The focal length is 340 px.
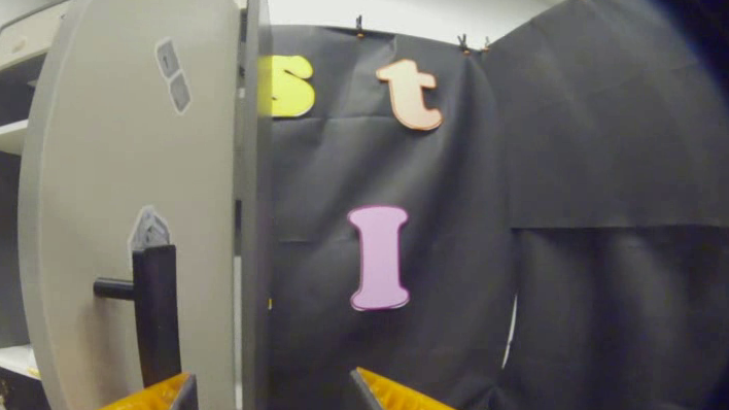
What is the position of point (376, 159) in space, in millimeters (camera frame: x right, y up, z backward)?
(38, 146, -927)

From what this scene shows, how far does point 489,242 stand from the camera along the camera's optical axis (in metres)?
0.954

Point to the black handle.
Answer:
(155,314)

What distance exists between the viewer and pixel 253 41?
335 mm

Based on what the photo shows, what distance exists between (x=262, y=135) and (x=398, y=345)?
0.786 metres

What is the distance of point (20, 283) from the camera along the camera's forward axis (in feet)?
1.175

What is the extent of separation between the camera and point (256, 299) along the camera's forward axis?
1.070ft

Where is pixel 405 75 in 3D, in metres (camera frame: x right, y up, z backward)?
(0.156, 0.457, -0.968)

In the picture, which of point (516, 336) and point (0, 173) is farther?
point (516, 336)

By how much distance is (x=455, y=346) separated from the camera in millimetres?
913

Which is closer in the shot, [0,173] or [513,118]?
[0,173]

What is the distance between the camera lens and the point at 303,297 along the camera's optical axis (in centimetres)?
84.5

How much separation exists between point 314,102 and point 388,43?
36.9 cm

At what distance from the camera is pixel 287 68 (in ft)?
3.017

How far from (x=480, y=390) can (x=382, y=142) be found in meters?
0.963

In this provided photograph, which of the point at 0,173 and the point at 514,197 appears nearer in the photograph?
the point at 0,173

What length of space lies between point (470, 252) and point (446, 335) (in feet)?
0.927

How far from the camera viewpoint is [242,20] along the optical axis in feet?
1.112
